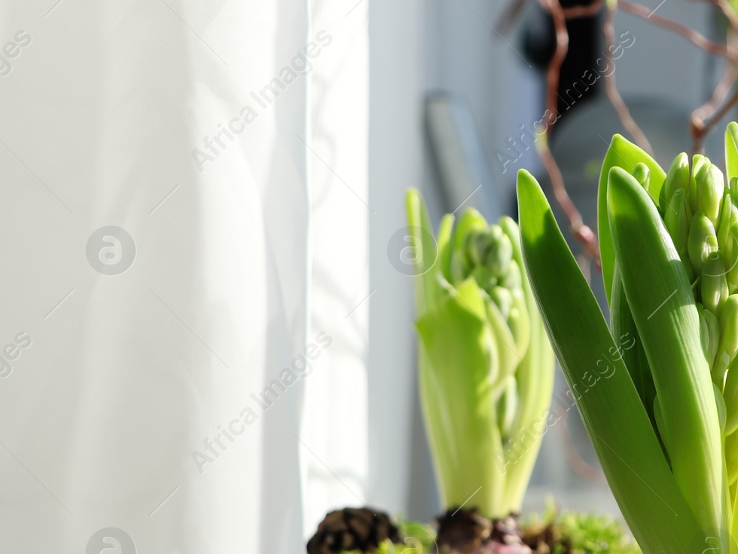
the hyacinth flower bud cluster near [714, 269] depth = 41cm
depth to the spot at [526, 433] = 60cm
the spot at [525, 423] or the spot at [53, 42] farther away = the spot at [525, 423]
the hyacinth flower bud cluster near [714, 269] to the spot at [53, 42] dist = 20cm
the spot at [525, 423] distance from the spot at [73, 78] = 25cm
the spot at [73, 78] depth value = 41cm
